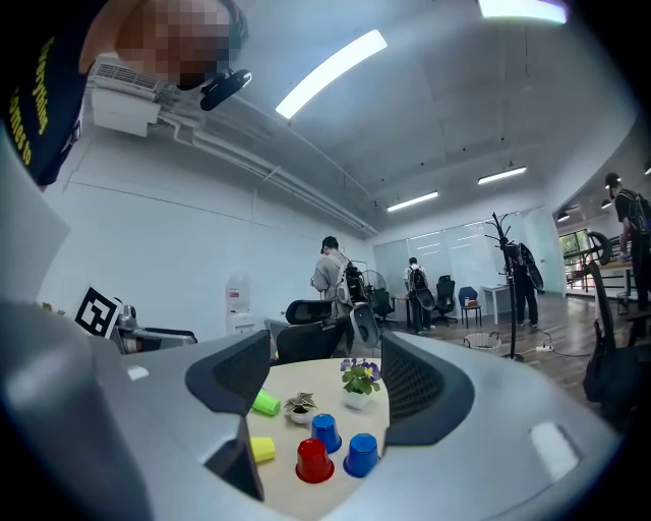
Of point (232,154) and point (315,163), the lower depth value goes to point (232,154).
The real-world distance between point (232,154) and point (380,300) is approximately 14 ft.
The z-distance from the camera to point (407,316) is 11 ft.
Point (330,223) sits 12 ft from the camera.
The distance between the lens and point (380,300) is 12 ft.
